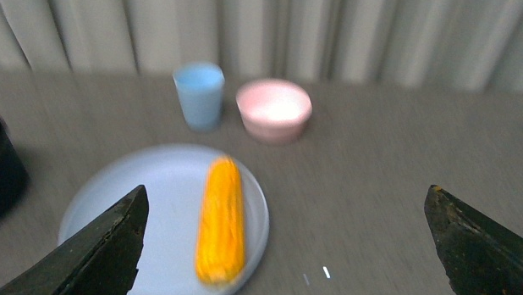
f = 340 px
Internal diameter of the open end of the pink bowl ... 11.3 centimetres
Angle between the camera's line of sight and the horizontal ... 40 degrees
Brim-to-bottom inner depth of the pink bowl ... 4.5 centimetres
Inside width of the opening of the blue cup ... 7.3 centimetres
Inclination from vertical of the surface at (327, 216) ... 90 degrees
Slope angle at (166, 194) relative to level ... 2 degrees
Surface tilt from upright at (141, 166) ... 39 degrees
